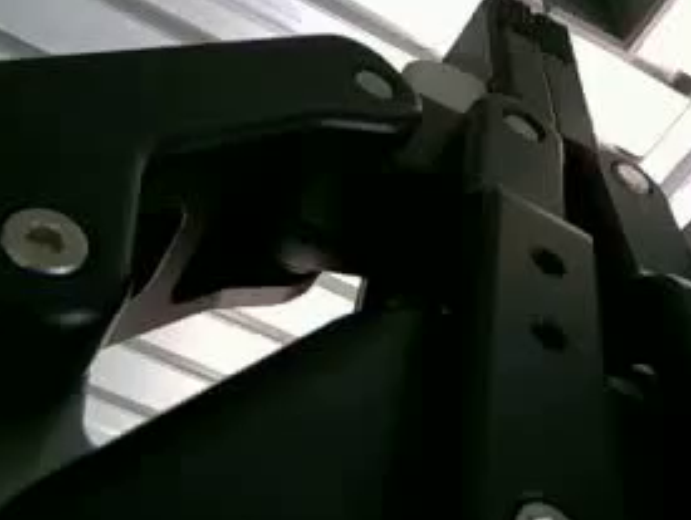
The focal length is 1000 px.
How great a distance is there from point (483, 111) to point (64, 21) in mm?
287

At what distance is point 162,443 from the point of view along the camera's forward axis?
7.1 cm

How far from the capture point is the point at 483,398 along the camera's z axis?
3.00 inches

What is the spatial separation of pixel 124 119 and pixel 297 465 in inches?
1.53

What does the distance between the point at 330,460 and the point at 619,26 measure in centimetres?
27.6

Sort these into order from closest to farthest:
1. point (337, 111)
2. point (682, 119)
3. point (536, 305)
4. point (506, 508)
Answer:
point (506, 508)
point (536, 305)
point (337, 111)
point (682, 119)

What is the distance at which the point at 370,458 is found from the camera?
0.08 m

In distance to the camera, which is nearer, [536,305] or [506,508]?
[506,508]

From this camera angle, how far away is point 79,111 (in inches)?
3.64

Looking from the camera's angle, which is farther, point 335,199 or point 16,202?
point 335,199

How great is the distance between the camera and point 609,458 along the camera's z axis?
0.08 metres

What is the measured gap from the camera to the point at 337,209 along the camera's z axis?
11.7 cm

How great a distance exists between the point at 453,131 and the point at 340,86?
17mm

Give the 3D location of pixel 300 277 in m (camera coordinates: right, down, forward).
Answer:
(-0.005, 0.002, 0.124)

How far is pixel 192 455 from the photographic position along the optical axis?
0.07 m

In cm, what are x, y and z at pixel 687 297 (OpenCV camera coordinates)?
(3.5, 0.4, 10.1)

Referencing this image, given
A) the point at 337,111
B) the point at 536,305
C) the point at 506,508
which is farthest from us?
the point at 337,111

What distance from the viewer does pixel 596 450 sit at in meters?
0.08

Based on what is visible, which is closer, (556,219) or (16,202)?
(16,202)

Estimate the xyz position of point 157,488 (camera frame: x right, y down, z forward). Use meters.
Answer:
(-0.012, 0.014, 0.067)

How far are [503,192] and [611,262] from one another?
0.02 metres

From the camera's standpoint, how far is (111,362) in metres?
0.48

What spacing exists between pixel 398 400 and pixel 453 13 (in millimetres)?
294
